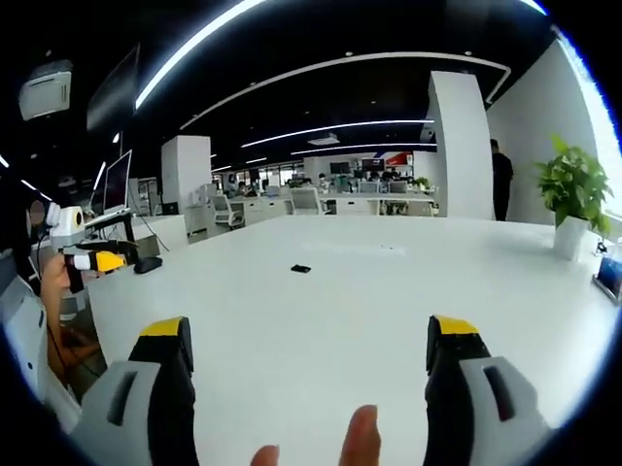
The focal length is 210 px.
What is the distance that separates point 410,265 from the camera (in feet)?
1.378

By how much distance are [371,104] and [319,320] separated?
487.9 centimetres

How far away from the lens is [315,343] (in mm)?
223

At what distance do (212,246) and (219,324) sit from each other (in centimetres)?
49.9

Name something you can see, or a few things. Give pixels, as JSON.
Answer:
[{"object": "person", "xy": [500, 180]}]

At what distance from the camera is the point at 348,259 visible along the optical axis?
49.5 centimetres

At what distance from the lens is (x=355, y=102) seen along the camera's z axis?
3.810 meters

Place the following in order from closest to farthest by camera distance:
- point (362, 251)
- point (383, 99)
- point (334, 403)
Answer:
point (334, 403) → point (362, 251) → point (383, 99)

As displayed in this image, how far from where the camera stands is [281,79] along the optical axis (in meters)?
2.673

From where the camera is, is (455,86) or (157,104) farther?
(157,104)

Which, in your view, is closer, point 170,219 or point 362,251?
point 362,251

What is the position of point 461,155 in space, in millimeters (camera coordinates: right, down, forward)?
(2526, -1298, 2578)

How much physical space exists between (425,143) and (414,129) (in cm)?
47.2

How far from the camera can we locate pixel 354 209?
8.585ft

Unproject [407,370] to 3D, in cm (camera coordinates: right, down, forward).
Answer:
(10.0, 14.2, 15.9)

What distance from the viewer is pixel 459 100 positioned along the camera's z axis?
7.413 feet

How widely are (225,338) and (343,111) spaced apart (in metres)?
5.124

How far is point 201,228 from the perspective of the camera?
4.452 m
